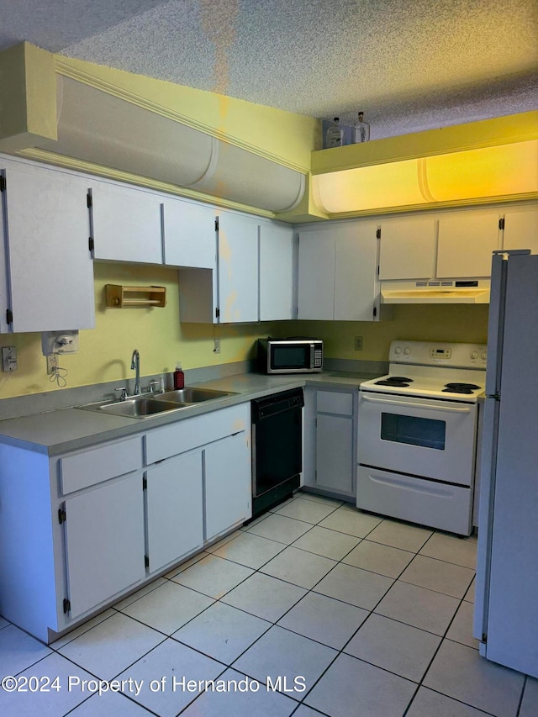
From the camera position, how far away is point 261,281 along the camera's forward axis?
12.3ft

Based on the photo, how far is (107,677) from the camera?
2.01m

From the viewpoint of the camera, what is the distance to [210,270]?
3.31 metres

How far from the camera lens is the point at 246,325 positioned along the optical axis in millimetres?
4141

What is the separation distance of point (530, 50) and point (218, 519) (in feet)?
9.49

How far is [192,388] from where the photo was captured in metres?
3.39

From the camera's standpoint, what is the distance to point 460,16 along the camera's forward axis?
2025mm

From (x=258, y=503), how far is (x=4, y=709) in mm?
1796

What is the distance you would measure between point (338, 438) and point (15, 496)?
219 centimetres

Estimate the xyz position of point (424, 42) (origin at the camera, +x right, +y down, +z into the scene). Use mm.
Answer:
(694, -1407, 2260)

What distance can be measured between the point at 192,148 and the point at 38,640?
2492 millimetres

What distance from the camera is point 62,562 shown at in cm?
217

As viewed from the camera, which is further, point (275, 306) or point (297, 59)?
point (275, 306)

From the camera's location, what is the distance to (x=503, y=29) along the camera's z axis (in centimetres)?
213

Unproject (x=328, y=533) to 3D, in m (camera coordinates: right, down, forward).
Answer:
(0.38, 1.12, 3.24)

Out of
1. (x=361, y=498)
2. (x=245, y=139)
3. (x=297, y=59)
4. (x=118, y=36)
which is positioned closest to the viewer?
(x=118, y=36)

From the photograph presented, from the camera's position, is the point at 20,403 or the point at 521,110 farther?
the point at 521,110

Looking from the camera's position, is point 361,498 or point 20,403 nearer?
point 20,403

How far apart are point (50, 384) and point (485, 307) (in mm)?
2880

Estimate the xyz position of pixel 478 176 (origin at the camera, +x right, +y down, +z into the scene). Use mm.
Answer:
(1384, -1198, 3352)

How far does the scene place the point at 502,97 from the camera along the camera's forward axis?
2928 mm

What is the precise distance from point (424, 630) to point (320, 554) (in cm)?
79

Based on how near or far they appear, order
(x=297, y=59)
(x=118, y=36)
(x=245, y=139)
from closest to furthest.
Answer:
(x=118, y=36), (x=297, y=59), (x=245, y=139)
